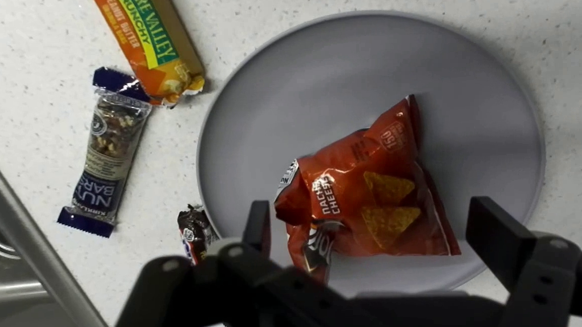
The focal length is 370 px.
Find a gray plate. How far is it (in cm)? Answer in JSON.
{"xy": [310, 89], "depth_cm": 27.0}
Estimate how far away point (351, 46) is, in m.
0.25
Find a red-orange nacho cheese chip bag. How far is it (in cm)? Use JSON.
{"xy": [358, 204], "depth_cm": 24.7}
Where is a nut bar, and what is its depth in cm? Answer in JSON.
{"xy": [122, 108], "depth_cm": 28.1}
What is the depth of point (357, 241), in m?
0.28
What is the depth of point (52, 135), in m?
0.31
